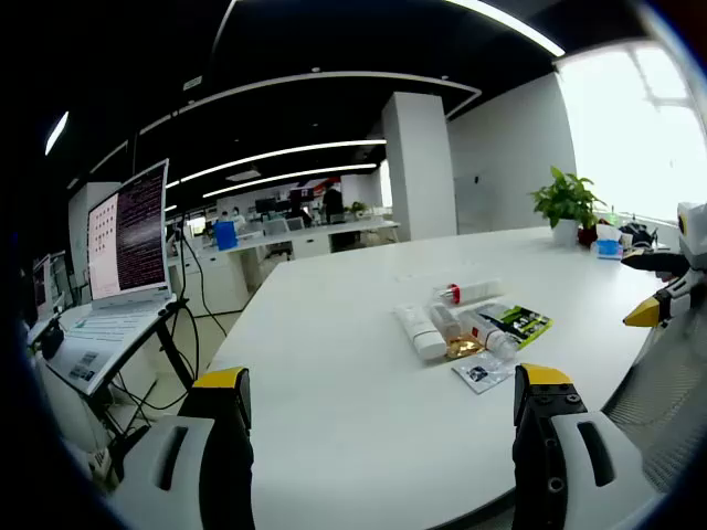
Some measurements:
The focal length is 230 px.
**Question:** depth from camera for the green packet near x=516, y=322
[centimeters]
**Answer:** 35.0 cm.

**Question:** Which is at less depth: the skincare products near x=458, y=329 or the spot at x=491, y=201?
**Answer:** The skincare products near x=458, y=329.

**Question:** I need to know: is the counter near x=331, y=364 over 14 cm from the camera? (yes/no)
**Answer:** Yes.

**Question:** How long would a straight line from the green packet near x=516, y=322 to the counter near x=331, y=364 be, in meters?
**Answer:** 0.316 m.

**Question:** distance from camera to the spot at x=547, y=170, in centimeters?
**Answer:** 187.3 cm.

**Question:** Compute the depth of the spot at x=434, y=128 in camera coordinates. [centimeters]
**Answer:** 252.7 cm.

